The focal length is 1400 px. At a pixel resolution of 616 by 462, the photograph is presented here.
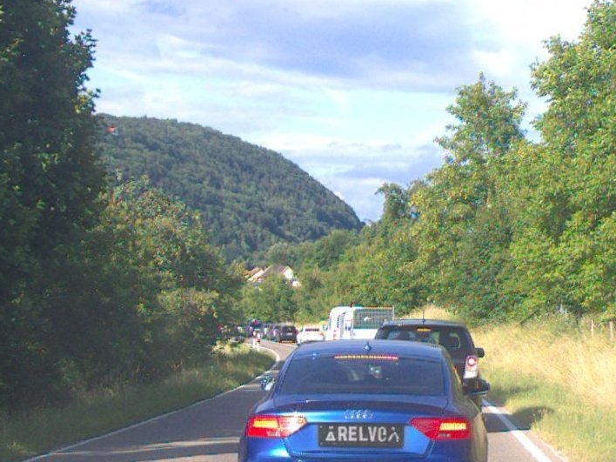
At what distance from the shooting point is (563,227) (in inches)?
1906

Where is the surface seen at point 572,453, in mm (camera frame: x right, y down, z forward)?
(3201, 2575, 16730)

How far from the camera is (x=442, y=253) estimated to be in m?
78.1

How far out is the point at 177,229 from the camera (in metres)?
51.5

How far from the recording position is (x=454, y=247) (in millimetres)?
78031

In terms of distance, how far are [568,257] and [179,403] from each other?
22.3 meters

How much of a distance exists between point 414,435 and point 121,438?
1006 centimetres

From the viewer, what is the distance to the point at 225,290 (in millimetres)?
47808

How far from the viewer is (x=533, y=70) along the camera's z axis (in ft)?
156

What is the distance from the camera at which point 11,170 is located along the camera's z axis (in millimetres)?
19031

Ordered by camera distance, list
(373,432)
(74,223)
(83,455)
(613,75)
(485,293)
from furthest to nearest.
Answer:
(485,293) > (613,75) > (74,223) > (83,455) > (373,432)

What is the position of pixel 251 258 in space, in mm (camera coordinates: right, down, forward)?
(-2195, 1046, 55254)

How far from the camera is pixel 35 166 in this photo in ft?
64.5

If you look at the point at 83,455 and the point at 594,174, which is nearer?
the point at 83,455

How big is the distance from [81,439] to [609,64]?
3034 cm

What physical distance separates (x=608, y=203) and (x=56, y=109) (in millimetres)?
28201

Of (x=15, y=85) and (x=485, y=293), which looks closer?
(x=15, y=85)

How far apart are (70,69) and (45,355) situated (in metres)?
8.04

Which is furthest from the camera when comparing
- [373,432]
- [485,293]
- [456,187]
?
[456,187]

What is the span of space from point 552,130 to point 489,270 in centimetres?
2433

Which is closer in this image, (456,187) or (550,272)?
(550,272)

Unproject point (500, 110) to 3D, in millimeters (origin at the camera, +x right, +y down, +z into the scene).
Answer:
(10751, -6392, 78479)

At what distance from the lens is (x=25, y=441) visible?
17097mm
